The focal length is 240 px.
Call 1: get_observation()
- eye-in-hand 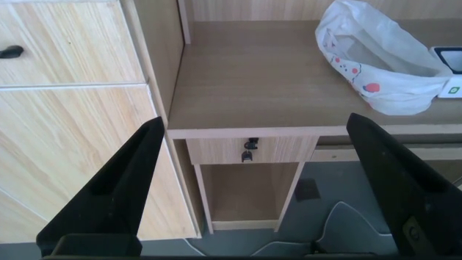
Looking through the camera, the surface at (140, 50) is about 0.37 metres away.
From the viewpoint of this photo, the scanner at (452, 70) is 0.52 metres away.
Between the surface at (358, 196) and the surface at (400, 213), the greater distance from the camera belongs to the surface at (358, 196).
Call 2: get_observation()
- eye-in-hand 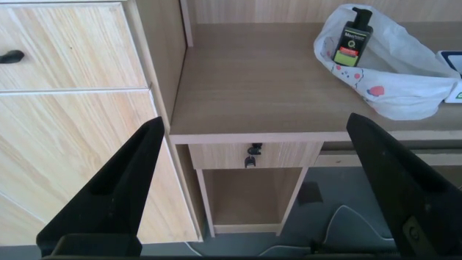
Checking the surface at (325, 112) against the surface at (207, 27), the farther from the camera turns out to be the surface at (207, 27).
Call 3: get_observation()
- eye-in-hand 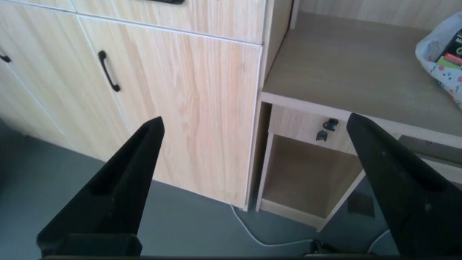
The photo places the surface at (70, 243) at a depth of 0.06 metres.
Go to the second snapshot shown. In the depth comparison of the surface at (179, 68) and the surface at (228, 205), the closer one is the surface at (179, 68).
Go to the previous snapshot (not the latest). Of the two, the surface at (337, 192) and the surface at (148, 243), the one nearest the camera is the surface at (148, 243).
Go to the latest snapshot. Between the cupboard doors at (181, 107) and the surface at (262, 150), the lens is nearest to the cupboard doors at (181, 107).
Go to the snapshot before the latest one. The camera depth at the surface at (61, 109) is 0.42 metres.
